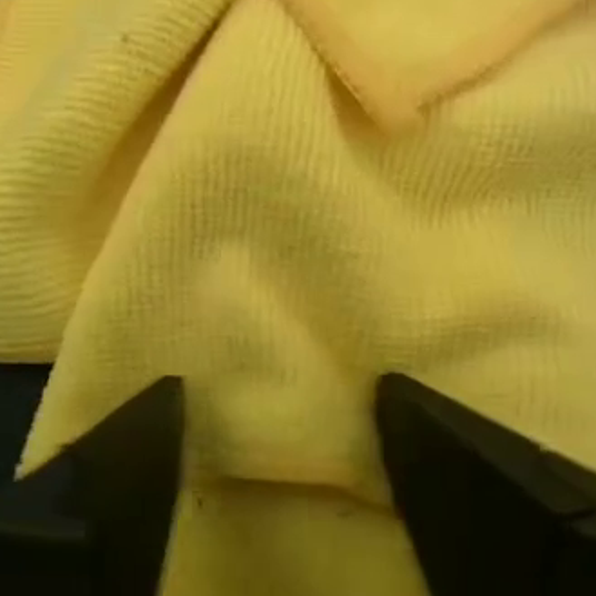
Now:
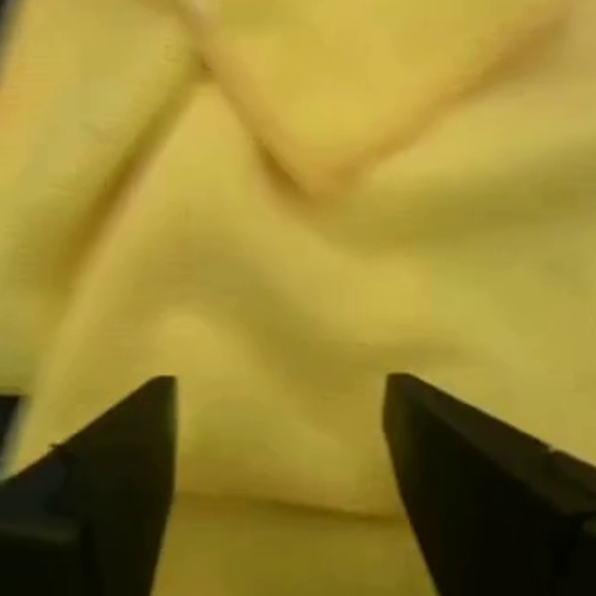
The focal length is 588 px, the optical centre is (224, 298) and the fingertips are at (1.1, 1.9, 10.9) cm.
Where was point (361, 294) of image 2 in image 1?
[439, 253]
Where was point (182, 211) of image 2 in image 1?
[228, 147]
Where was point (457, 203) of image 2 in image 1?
[557, 151]
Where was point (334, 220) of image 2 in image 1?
[408, 164]
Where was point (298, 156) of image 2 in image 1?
[369, 84]
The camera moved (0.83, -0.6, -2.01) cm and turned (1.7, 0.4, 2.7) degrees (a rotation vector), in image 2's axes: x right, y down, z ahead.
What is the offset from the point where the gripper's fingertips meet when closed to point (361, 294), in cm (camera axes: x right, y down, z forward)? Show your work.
Match in image 1: (439, 253)
Lens distortion: small
Without the rotation = (439, 253) rotated by (-1.7, -0.4, -2.7) degrees = (432, 261)
Parallax in x = 432 − 361 = 71 px
Pixels from centre = 432 − 224 = 208 px
Depth = (focal length × move right − pixels from centre × move ahead) / parallax = (588 × 0.83 − 208 × (-2.01)) / 71 = (488.04 − (-418.08)) / 71 = 906.12 / 71 = 12.8 cm
Right of the camera = (x − centre x) × depth / focal length = (361 − 224) × 12.8 / 588 = 3.0 cm
Down from the camera = (y − centre y) × depth / focal length = (294 − 298) × 12.8 / 588 = -0.1 cm
Offset = (right, down, depth) − fingertips = (3.0, -0.1, 12.8) − (1.1, 1.9, 10.9) = (1.9, -2.0, 1.9) cm
Would the fingertips close on that exact spot? no
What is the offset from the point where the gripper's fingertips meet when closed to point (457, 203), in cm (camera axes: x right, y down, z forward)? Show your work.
Match in image 1: (557, 151)
Lens distortion: small
Without the rotation = (557, 151) rotated by (-1.7, -0.4, -2.7) degrees = (542, 155)
Parallax in x = 542 − 457 = 85 px
Pixels from centre = 542 − 224 = 318 px
Depth = (focal length × move right − pixels from centre × move ahead) / parallax = (588 × 0.83 − 318 × (-2.01)) / 85 = (488.04 − (-639.18)) / 85 = 1127.22 / 85 = 13.3 cm
Right of the camera = (x − centre x) × depth / focal length = (457 − 224) × 13.3 / 588 = 5.3 cm
Down from the camera = (y − centre y) × depth / focal length = (203 − 298) × 13.3 / 588 = -2.1 cm
Offset = (right, down, depth) − fingertips = (5.3, -2.1, 13.3) − (1.1, 1.9, 10.9) = (4.2, -4.0, 2.4) cm
Would the fingertips close on that exact spot? no
